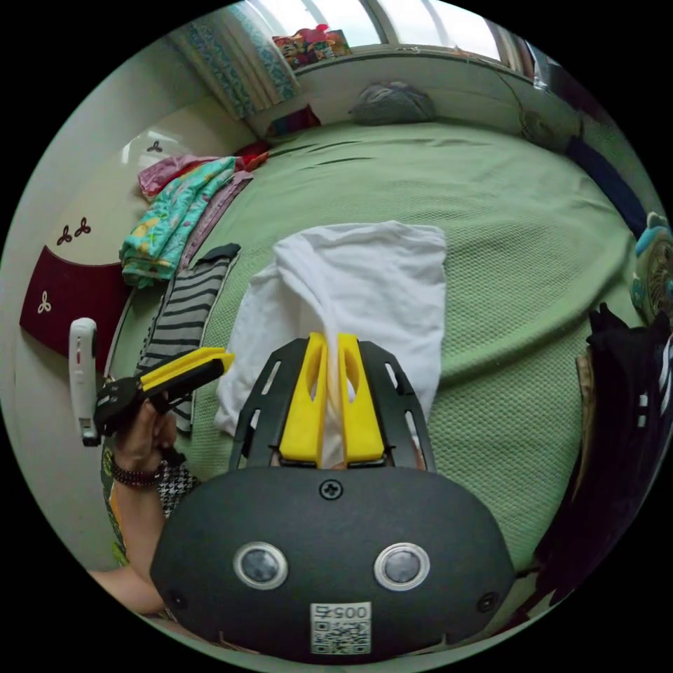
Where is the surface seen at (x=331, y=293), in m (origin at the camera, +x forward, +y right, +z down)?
(0.289, -0.010, -0.073)

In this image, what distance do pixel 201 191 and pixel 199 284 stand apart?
0.458 meters

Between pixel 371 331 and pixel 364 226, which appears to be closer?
pixel 371 331

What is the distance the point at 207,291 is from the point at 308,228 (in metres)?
0.263

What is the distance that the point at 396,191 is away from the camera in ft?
1.171

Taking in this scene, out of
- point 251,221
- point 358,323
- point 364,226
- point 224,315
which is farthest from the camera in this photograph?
point 251,221

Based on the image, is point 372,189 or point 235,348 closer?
point 235,348

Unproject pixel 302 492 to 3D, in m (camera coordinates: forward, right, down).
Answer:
(0.045, -0.010, 0.042)

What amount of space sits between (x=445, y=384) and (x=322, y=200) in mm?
475

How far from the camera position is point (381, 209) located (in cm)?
34.4

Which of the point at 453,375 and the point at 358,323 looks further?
the point at 358,323

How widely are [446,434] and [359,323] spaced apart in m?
0.184

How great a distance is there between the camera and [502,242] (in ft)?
0.818

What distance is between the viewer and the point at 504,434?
0.588 feet

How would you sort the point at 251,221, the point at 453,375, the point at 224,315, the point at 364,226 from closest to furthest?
the point at 453,375 < the point at 364,226 < the point at 224,315 < the point at 251,221

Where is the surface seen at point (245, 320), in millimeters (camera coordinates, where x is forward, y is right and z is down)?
(321, -163, -39)

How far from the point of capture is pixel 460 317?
243 millimetres

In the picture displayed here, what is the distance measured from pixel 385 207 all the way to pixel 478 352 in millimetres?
328

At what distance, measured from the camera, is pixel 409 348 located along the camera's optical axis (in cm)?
23.5

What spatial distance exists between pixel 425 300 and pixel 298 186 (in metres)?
0.534

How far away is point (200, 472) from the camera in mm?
297

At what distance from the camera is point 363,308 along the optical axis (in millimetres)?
270

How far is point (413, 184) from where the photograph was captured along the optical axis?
353 millimetres
